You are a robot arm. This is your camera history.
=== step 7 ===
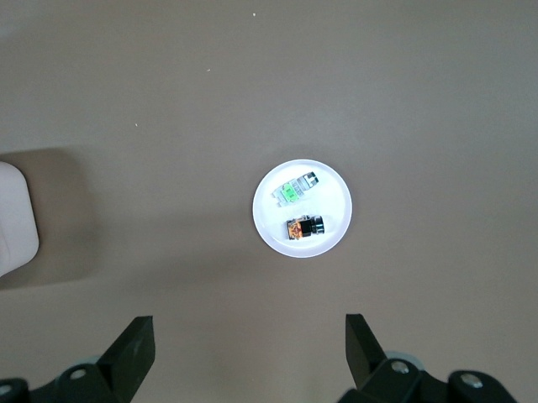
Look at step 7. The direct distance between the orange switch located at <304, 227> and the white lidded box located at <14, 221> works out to 50.2 cm.
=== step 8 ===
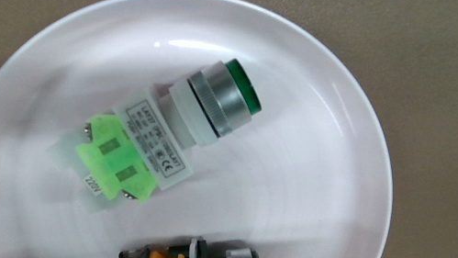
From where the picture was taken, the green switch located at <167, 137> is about 12.9 cm away.
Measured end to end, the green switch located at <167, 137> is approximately 6.8 cm.
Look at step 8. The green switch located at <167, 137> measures 3.6 cm across.
